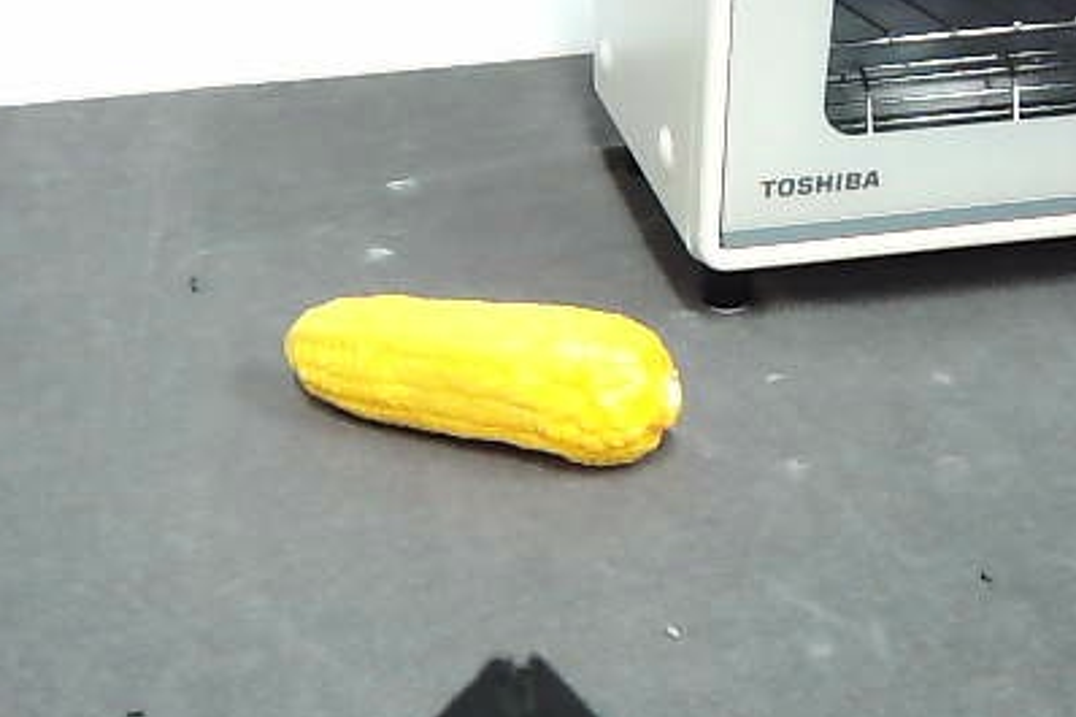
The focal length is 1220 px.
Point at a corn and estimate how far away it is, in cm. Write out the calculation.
Position in the image: (577, 382)
Edge pixels: (469, 437), (496, 304)
Size in the image = √((496 - 469)² + (437 - 304)²) = 136 px
Actual size ≈ 4.1 cm
Distance = focal length · actual size / size in the image = 1220 · 4.1 / 136 = 36.8 cm
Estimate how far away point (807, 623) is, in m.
0.310
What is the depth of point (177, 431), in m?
0.401
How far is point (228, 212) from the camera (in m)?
0.556
